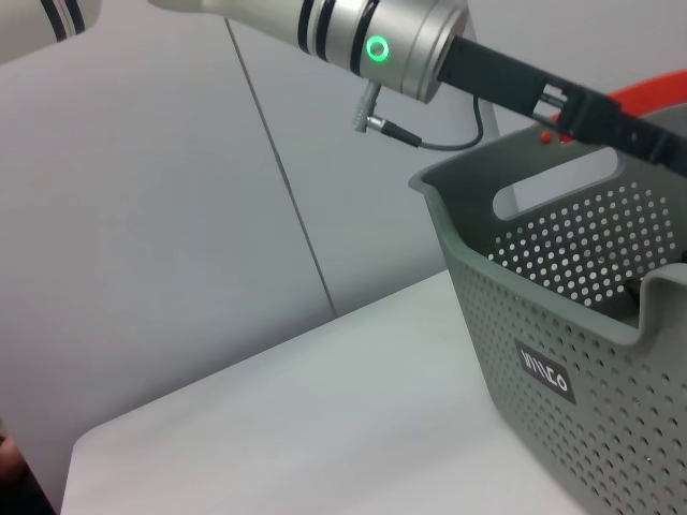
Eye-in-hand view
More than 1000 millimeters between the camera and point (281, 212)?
nope
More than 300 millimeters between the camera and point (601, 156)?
yep
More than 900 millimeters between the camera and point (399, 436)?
nope
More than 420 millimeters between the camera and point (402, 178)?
yep
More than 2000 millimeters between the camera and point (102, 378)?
nope
